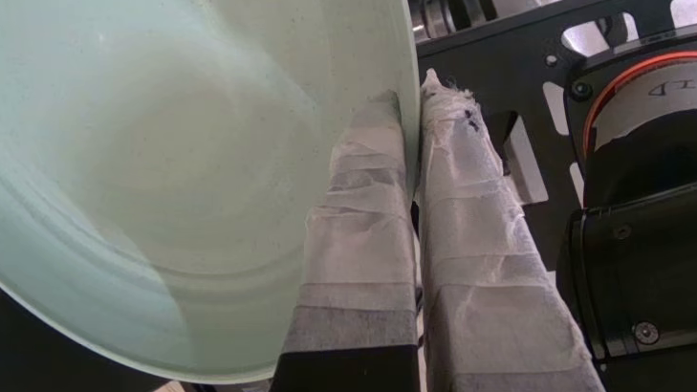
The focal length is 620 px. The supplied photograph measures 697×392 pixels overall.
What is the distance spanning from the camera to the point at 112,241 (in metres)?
0.22

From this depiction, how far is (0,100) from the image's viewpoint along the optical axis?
0.676ft

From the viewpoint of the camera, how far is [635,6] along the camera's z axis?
0.27 meters

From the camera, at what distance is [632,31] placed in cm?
29.2

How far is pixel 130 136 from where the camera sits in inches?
8.30

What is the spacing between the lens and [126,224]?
0.22 metres

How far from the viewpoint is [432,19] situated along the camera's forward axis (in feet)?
2.68

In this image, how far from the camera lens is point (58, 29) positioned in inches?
7.78

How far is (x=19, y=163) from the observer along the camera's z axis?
0.699 feet
